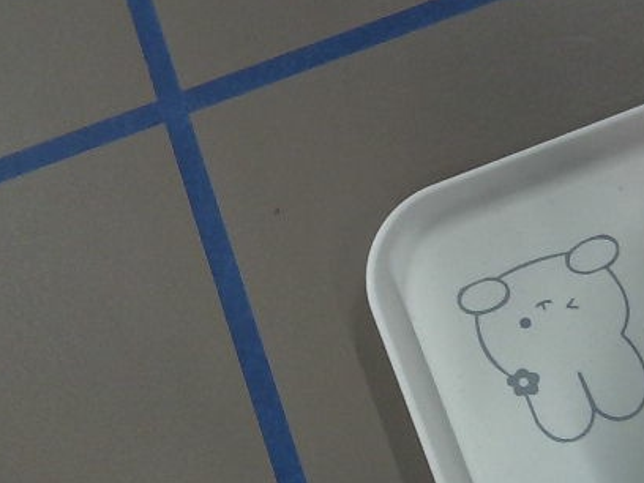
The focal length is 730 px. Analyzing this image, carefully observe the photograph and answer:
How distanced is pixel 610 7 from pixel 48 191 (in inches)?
8.90

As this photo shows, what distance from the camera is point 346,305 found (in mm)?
264

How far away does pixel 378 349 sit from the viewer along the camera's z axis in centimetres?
25.9

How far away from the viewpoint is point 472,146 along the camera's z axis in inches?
10.70

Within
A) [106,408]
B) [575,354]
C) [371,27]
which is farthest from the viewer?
[371,27]

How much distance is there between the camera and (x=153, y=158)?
11.44 inches

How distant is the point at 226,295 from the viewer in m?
0.27

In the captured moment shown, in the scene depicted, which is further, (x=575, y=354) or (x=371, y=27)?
(x=371, y=27)

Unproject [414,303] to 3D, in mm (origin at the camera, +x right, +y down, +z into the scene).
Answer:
(33, 22, 258)

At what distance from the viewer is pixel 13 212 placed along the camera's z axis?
0.29 m

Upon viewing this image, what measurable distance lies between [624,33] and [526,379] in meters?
0.14

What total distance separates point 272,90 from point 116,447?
144 mm

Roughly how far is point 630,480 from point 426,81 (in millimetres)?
161

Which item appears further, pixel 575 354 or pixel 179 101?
pixel 179 101

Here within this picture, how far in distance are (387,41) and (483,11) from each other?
39 millimetres

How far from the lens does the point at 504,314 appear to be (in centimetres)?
25.2

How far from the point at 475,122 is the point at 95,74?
151mm

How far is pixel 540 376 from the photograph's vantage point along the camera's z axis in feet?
0.80

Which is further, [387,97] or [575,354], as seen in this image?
[387,97]

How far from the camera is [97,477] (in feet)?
0.86

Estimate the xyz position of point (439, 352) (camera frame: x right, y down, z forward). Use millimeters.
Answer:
(41, 39, 252)

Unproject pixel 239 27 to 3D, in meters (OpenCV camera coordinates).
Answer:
(-0.032, -0.084, 0.300)

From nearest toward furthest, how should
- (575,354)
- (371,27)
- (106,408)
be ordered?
1. (575,354)
2. (106,408)
3. (371,27)
